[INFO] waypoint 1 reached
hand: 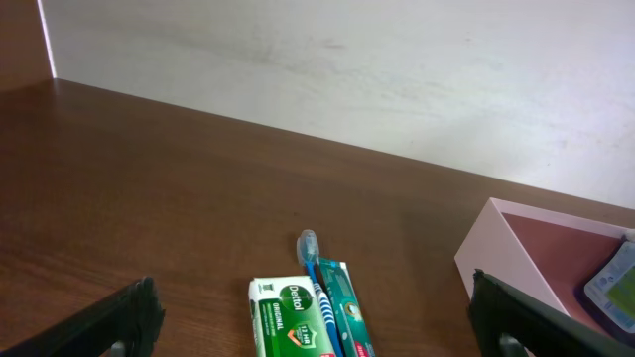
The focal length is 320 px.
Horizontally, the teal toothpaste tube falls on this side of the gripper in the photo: right
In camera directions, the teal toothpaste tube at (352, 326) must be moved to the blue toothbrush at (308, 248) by 0.038 m left, 0.050 m up and 0.067 m forward.
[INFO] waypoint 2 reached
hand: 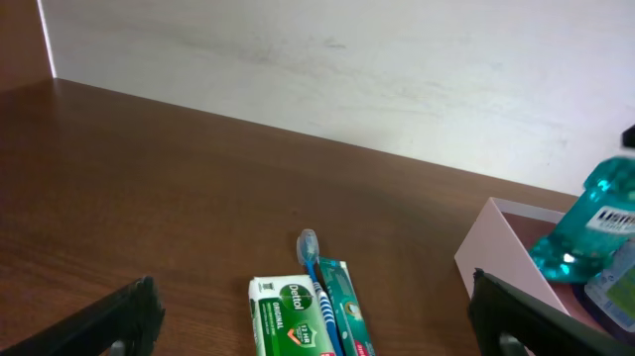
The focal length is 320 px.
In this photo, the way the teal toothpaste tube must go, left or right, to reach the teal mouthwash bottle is right.
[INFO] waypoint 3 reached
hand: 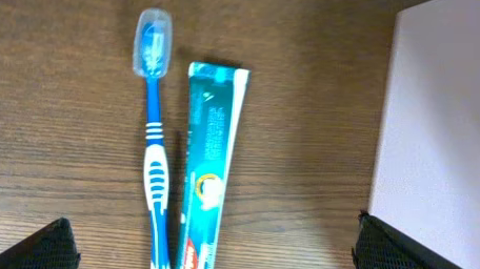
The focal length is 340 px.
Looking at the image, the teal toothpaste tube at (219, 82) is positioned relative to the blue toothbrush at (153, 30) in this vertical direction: down.
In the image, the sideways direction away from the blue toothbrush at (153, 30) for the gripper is right.
